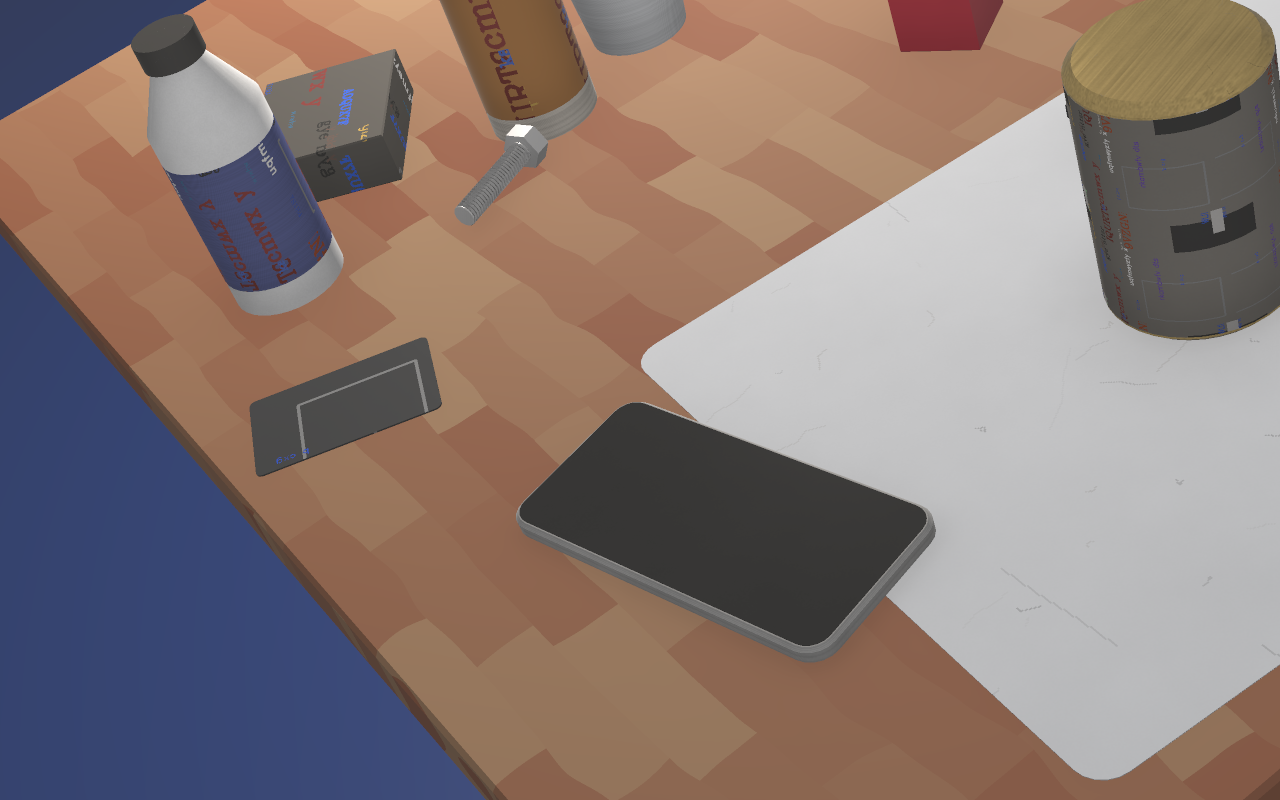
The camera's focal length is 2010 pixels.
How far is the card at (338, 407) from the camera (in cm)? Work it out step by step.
Physical size ~ 8.6 cm
Edge pixels: (253, 440), (434, 371)
Size in the image = sqrt((434 - 253)**2 + (440 - 371)**2) = 194 px
Distance = focal length * physical size / size in the image = 2010 * 8.6 / 194 = 89.1 cm
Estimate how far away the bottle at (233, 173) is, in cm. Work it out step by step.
Physical size ~ 14.8 cm
Edge pixels: (157, 20), (300, 306)
Size in the image = sqrt((300 - 157)**2 + (306 - 20)**2) = 320 px
Distance = focal length * physical size / size in the image = 2010 * 14.8 / 320 = 93.0 cm
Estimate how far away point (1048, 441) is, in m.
0.741
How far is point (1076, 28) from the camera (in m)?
0.936
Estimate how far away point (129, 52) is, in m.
1.220
